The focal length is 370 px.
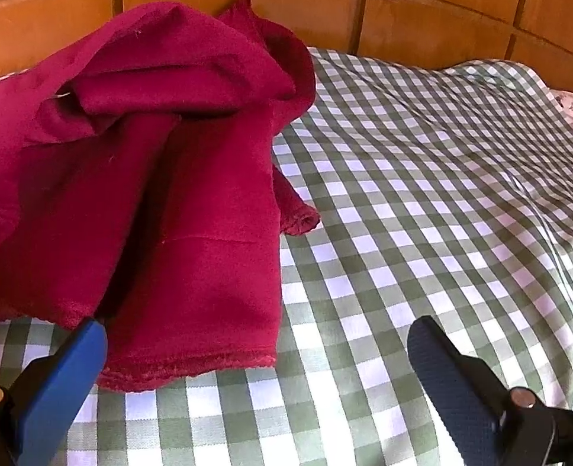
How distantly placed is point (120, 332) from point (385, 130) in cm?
34.8

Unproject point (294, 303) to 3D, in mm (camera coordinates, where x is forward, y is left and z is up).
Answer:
(219, -5, -42)

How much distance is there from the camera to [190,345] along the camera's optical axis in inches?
6.36

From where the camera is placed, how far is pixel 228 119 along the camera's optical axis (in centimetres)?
27.0

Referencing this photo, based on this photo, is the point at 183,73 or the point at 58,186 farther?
the point at 183,73

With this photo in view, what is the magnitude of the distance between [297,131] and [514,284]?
0.809 ft

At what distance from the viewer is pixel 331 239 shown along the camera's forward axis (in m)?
0.263

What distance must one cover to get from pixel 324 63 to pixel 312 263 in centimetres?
35.9

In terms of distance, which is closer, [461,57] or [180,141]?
[180,141]

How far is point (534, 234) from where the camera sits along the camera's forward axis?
27.5cm

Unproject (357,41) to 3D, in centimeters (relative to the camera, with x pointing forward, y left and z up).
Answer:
(59.4, -13.3, 33.9)

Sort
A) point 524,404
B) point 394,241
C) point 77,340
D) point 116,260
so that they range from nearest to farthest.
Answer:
1. point 524,404
2. point 77,340
3. point 116,260
4. point 394,241

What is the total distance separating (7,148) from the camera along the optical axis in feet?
0.672

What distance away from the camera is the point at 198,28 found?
0.873ft

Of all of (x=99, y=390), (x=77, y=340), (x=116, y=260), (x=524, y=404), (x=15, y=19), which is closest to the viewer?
(x=524, y=404)

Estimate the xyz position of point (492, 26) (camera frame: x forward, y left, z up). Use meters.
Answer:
(0.594, -0.434, 0.417)

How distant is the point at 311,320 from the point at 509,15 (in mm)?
773

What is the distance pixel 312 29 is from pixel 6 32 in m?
0.537

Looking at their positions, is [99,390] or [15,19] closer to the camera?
[99,390]

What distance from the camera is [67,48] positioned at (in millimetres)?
224

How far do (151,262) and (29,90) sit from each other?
0.540ft

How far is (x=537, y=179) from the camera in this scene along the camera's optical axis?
385 millimetres

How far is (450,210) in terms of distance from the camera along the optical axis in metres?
0.300
